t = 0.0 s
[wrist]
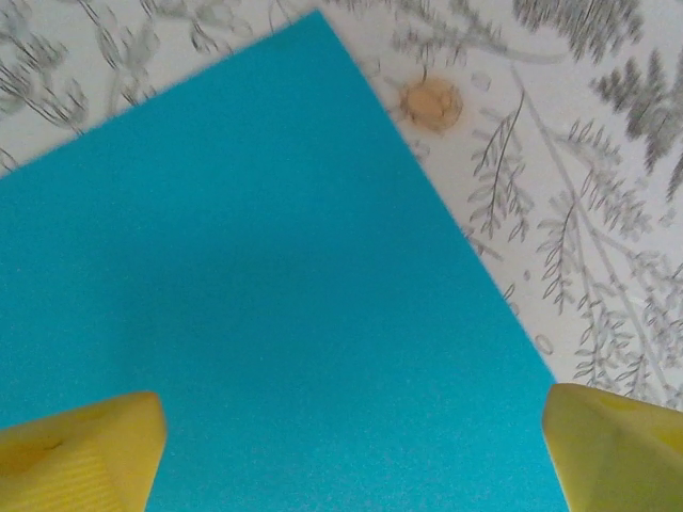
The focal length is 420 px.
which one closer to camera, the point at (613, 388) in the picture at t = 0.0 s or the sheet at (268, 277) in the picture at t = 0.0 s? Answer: sheet at (268, 277) in the picture at t = 0.0 s
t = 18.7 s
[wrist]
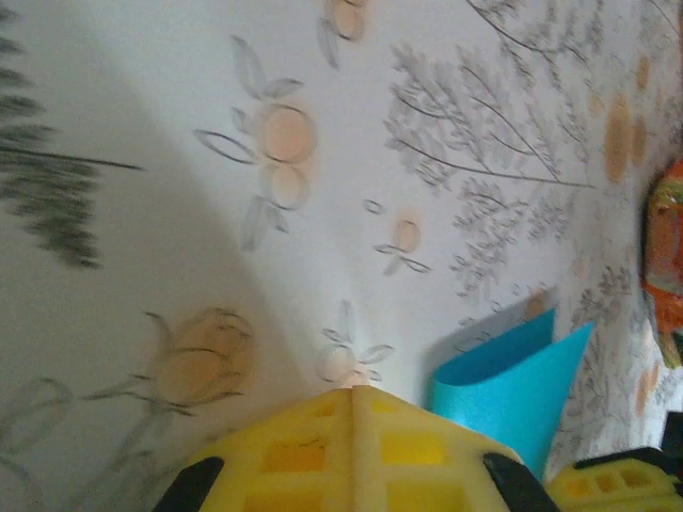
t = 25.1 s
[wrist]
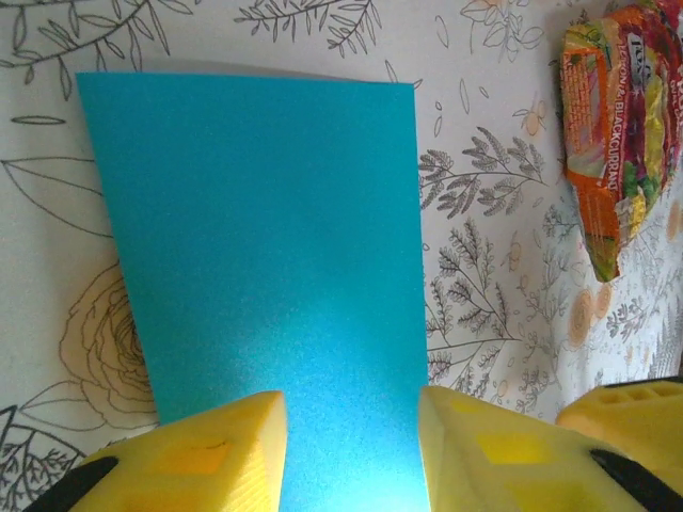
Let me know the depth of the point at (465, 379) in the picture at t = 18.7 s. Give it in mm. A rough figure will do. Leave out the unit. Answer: 137
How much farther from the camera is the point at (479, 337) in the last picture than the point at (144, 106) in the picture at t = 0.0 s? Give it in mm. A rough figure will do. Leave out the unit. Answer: 70
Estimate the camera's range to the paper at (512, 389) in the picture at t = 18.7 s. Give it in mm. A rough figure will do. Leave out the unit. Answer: 156
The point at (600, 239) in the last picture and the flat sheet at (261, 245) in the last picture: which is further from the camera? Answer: point at (600, 239) in the last picture
